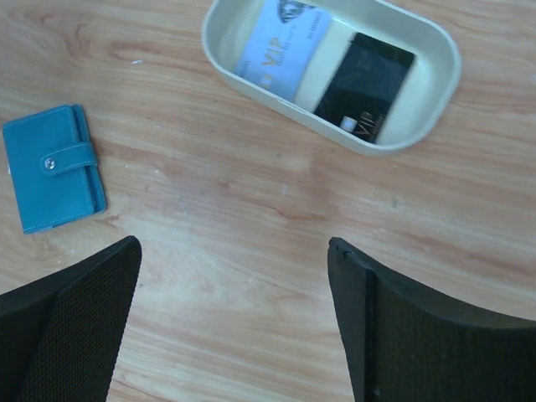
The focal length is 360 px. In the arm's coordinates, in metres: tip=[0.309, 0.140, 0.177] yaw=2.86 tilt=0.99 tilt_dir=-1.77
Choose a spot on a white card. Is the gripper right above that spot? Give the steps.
White card: pixel (281, 42)
Where the gripper would land: (266, 244)
Gap right in the picture: about 0.016 m
Gap up in the picture: about 0.171 m
Picture right, in the arm's axes = (cos(yaw), sin(yaw)) = (cos(2.86), sin(2.86)) = (-0.961, 0.278)
Picture up, in the arm's axes = (-sin(yaw), cos(yaw)) = (-0.278, -0.961)
Move = gap right * picture right + gap up * picture up = 0.016 * (-0.961, 0.278) + 0.171 * (-0.278, -0.961) = (-0.063, -0.160) m
New position = tip + move = (0.309, 0.140) + (-0.063, -0.160) = (0.246, -0.020) m
Length of the move = sqrt((-0.063)^2 + (-0.160)^2) = 0.172 m
Lined up (within 0.02 m)? 0.172 >= 0.02, so no
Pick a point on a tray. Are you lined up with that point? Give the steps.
Tray: pixel (432, 109)
Where the gripper would land: (266, 244)
Gap right in the picture: about 0.130 m
Gap up in the picture: about 0.102 m
Picture right, in the arm's axes = (cos(yaw), sin(yaw)) = (cos(2.86), sin(2.86)) = (-0.961, 0.278)
Picture up, in the arm's axes = (-sin(yaw), cos(yaw)) = (-0.278, -0.961)
Move = gap right * picture right + gap up * picture up = 0.130 * (-0.961, 0.278) + 0.102 * (-0.278, -0.961) = (-0.153, -0.062) m
New position = tip + move = (0.309, 0.140) + (-0.153, -0.062) = (0.156, 0.078) m
Length of the move = sqrt((-0.153)^2 + (-0.062)^2) = 0.165 m
Lined up (within 0.02 m)? 0.165 >= 0.02, so no
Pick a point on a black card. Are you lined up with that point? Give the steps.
Black card: pixel (363, 84)
Where the gripper would land: (266, 244)
Gap right in the picture: about 0.083 m
Gap up in the picture: about 0.131 m
Picture right, in the arm's axes = (cos(yaw), sin(yaw)) = (cos(2.86), sin(2.86)) = (-0.961, 0.278)
Picture up, in the arm's axes = (-sin(yaw), cos(yaw)) = (-0.278, -0.961)
Move = gap right * picture right + gap up * picture up = 0.083 * (-0.961, 0.278) + 0.131 * (-0.278, -0.961) = (-0.116, -0.103) m
New position = tip + move = (0.309, 0.140) + (-0.116, -0.103) = (0.193, 0.037) m
Length of the move = sqrt((-0.116)^2 + (-0.103)^2) = 0.155 m
Lined up (within 0.02 m)? 0.155 >= 0.02, so no
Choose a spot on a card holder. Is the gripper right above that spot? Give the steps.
Card holder: pixel (54, 178)
Where the gripper would land: (266, 244)
Gap right in the picture: about -0.186 m
Gap up in the picture: about 0.057 m
Picture right, in the arm's axes = (cos(yaw), sin(yaw)) = (cos(2.86), sin(2.86)) = (-0.961, 0.278)
Picture up, in the arm's axes = (-sin(yaw), cos(yaw)) = (-0.278, -0.961)
Move = gap right * picture right + gap up * picture up = -0.186 * (-0.961, 0.278) + 0.057 * (-0.278, -0.961) = (0.163, -0.106) m
New position = tip + move = (0.309, 0.140) + (0.163, -0.106) = (0.472, 0.034) m
Length of the move = sqrt(0.163^2 + (-0.106)^2) = 0.194 m
Lined up (within 0.02 m)? 0.194 >= 0.02, so no
